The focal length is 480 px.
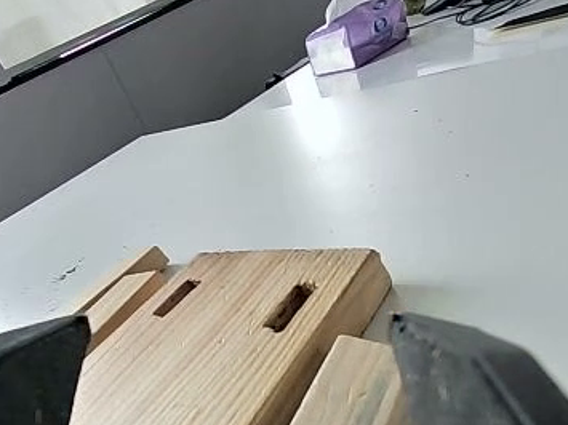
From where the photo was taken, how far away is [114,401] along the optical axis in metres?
0.21

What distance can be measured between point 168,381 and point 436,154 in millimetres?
265

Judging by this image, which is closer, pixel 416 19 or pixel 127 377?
pixel 127 377

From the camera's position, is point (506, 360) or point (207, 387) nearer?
point (506, 360)

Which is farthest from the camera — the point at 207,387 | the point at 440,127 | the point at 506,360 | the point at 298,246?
the point at 440,127

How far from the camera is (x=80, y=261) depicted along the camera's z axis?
487 mm

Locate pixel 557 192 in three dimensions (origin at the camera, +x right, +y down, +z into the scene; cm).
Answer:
(14.6, -0.9, 27.6)

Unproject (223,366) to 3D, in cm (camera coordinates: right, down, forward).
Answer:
(-2.7, 6.9, 20.9)

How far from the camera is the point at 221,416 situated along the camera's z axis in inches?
7.11

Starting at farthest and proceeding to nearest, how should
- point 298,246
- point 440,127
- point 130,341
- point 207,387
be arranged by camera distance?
point 440,127
point 298,246
point 130,341
point 207,387

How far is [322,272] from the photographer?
0.25 m

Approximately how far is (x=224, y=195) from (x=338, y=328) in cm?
29.4

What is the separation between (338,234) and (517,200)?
0.10 m

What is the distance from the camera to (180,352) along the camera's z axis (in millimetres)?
233

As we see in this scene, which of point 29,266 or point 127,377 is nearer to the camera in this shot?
point 127,377

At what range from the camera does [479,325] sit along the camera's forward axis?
0.679ft

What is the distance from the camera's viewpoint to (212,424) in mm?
179

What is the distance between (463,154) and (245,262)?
180 mm

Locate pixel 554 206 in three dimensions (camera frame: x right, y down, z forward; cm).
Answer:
(13.9, -0.1, 26.4)

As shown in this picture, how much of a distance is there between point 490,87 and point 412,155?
124 millimetres

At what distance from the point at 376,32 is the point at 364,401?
684mm

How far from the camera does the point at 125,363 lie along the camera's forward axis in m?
0.24

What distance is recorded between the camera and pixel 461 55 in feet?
1.96
